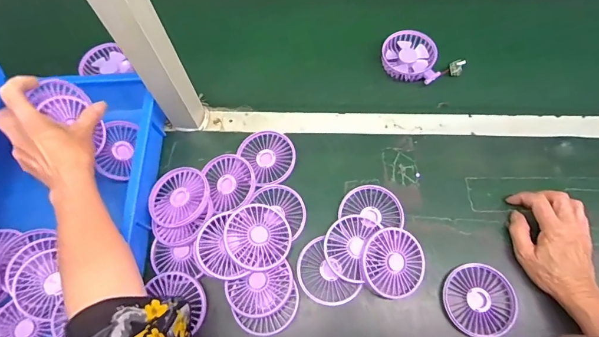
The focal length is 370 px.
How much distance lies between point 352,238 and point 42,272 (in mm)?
396

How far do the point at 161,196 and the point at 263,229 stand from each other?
16.3cm

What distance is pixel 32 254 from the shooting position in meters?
0.490

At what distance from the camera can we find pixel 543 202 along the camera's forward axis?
1.535 ft

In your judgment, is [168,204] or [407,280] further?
[168,204]

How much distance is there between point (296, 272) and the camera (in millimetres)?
494

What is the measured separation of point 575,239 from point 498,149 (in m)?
0.157

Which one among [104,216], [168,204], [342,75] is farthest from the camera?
[342,75]

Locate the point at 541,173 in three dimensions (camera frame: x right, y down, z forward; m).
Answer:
(0.350, 0.007, 0.529)

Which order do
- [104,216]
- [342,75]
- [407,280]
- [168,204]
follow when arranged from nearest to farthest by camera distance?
[104,216]
[407,280]
[168,204]
[342,75]

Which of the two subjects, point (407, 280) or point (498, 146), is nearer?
point (407, 280)

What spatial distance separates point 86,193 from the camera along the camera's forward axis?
42.3 centimetres

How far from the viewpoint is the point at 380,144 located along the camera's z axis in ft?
1.834

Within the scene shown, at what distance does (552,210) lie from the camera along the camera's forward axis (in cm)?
46.4

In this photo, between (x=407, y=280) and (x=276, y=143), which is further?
(x=276, y=143)

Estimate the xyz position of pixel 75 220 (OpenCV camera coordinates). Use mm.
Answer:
(-242, 56, 407)

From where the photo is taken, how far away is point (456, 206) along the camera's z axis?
51.7cm

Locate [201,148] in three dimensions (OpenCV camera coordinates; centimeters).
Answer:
(-15.2, -3.1, 58.3)

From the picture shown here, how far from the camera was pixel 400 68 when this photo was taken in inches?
24.06

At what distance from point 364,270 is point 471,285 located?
0.485 feet

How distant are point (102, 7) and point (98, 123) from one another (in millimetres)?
192

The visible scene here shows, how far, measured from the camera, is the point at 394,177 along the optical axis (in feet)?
1.773

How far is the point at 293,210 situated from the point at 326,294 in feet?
0.394
